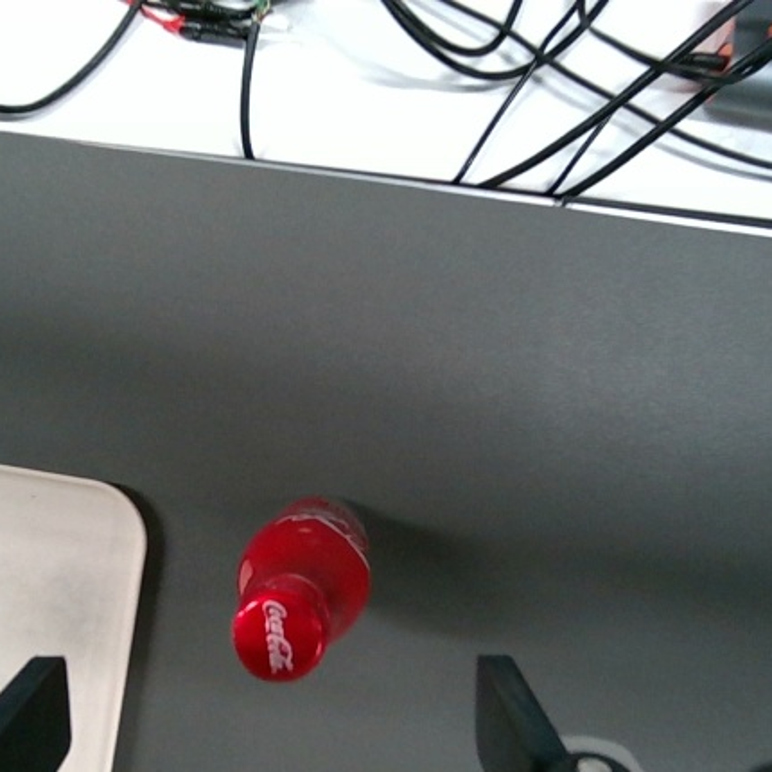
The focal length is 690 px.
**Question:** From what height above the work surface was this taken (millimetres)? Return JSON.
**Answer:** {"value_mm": 374}

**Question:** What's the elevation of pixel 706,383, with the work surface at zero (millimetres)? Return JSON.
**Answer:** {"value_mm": 0}

